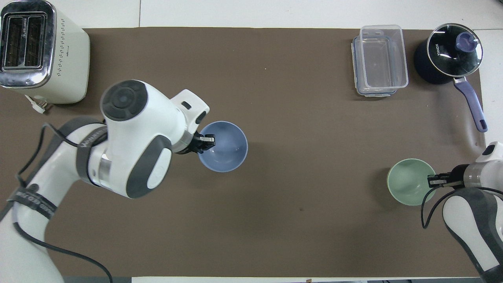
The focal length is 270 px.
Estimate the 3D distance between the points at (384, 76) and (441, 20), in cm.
27.7
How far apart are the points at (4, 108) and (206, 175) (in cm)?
69.9
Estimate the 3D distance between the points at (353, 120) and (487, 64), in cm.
48.2
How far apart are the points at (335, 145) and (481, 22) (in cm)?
65.2
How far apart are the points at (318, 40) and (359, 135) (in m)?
0.341
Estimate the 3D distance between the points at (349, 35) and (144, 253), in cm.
95.3
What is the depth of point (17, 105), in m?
0.880
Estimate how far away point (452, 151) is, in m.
0.850
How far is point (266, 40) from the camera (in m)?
0.895
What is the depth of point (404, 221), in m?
0.828
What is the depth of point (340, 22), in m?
0.908
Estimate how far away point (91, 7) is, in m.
0.914
